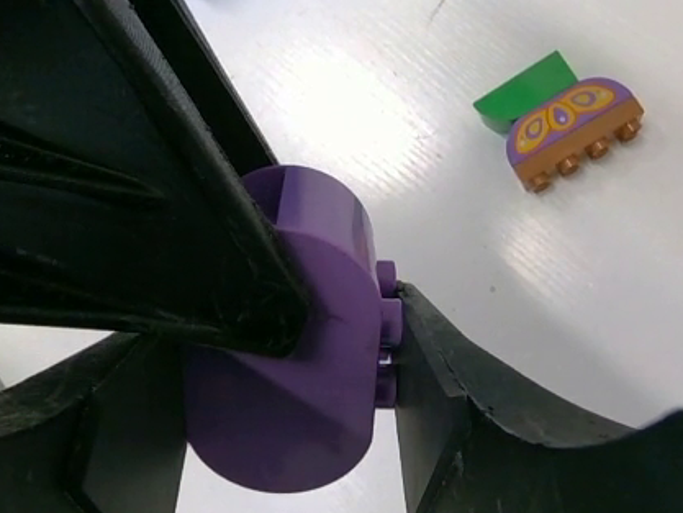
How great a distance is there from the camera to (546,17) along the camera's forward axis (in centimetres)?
34.1

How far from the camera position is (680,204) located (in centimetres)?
31.8

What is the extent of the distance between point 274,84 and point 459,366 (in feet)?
1.071

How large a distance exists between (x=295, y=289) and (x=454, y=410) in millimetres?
41

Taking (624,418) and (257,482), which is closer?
(257,482)

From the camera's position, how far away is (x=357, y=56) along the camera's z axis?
0.375 meters

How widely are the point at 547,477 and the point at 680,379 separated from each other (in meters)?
0.308

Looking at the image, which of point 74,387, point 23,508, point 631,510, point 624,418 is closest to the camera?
point 631,510

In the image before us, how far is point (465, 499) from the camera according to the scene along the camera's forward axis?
71 millimetres

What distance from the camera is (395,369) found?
0.130 meters

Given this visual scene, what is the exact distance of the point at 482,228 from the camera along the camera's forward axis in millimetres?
348

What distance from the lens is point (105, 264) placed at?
0.331ft

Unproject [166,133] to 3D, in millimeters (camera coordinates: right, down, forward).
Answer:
(-26, -18, 92)

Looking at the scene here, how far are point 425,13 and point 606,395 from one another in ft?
0.744

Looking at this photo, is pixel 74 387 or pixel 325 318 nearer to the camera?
pixel 74 387

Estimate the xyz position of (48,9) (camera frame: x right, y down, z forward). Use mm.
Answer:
(-39, -33, 82)

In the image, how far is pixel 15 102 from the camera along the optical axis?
0.087 meters

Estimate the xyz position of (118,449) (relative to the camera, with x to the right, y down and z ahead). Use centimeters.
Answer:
(-3.1, 2.6, 8.9)

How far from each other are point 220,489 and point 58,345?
5.96 inches

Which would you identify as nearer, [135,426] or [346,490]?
[135,426]

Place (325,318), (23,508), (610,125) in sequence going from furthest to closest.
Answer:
(610,125), (325,318), (23,508)

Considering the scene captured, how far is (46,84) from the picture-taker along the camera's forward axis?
0.086 m

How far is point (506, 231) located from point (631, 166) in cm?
6.9
